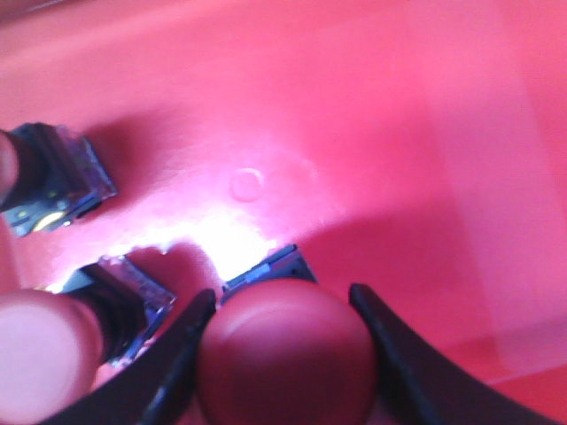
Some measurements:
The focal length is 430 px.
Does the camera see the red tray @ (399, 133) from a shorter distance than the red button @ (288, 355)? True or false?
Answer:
False
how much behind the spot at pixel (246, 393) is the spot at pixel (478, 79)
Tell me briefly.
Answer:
11.6 centimetres behind.
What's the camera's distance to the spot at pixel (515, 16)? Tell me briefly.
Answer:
19.6 centimetres.
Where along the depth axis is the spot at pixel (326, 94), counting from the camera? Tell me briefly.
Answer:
20.1 centimetres or so.
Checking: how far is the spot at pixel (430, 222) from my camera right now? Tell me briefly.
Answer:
19.4 centimetres, roughly.
